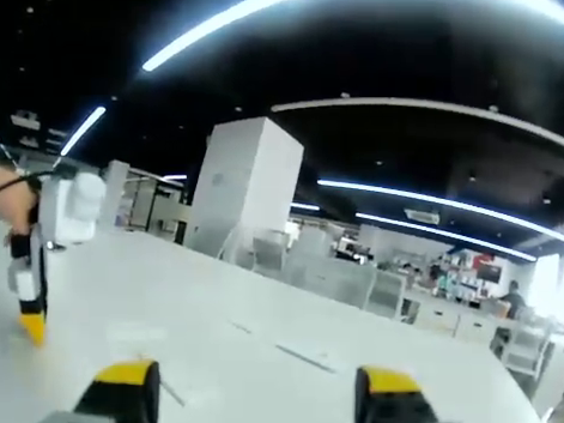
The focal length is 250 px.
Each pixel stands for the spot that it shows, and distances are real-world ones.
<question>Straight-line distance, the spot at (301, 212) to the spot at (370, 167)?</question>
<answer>5.4 ft</answer>
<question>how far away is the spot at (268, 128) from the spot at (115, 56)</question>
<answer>7.4 ft</answer>
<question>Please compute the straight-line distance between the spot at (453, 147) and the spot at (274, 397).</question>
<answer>12.3 ft</answer>
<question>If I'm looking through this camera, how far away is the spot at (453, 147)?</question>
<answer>9.4 ft</answer>
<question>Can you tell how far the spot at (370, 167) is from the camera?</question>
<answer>13.2 ft</answer>
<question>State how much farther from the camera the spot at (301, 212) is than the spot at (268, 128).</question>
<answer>5.3 ft</answer>
